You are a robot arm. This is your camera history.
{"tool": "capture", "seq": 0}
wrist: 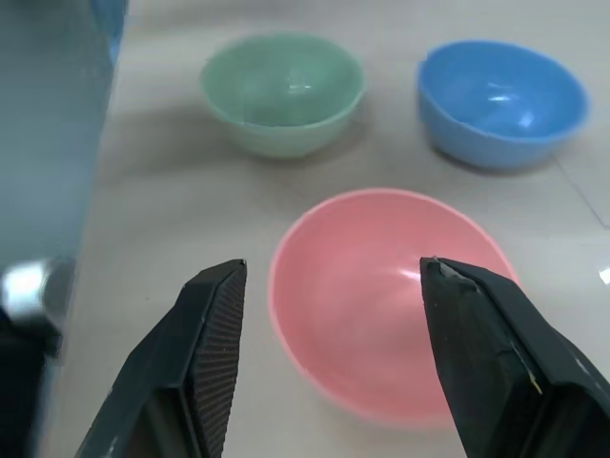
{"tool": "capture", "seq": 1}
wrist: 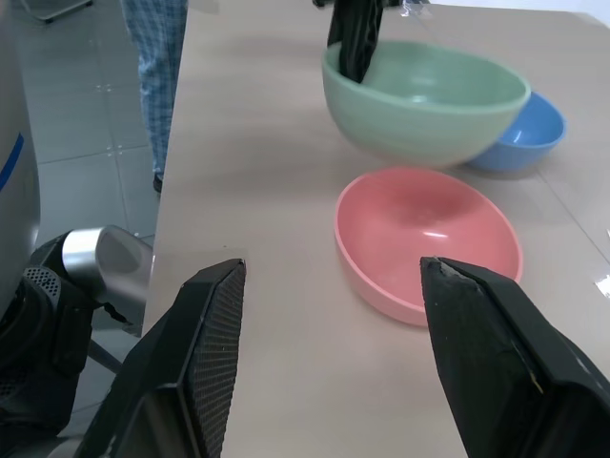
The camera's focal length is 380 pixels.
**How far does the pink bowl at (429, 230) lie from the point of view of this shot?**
0.314 metres

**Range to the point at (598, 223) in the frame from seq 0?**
0.288 metres

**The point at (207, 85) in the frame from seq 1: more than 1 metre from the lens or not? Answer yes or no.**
no

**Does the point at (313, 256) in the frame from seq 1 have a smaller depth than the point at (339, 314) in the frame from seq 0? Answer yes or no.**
no

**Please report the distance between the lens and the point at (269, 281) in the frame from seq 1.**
0.285 metres

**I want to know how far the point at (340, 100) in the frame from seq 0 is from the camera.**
0.310 metres

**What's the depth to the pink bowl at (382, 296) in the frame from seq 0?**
0.249 metres

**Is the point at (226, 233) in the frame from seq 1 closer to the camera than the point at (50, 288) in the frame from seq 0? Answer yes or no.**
yes

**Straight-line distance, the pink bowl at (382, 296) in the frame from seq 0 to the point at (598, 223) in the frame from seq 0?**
0.187 metres

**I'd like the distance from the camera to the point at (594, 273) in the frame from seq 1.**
0.321 metres

